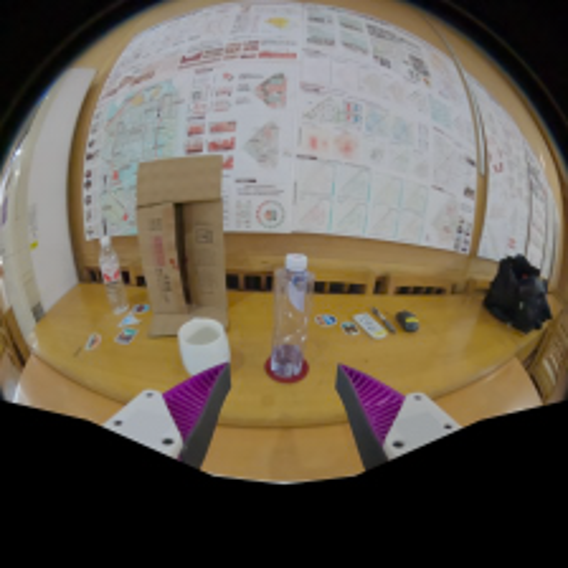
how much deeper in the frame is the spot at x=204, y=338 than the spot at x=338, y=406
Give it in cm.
5.2cm
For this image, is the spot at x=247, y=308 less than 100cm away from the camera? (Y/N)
Y
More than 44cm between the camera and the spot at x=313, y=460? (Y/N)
N
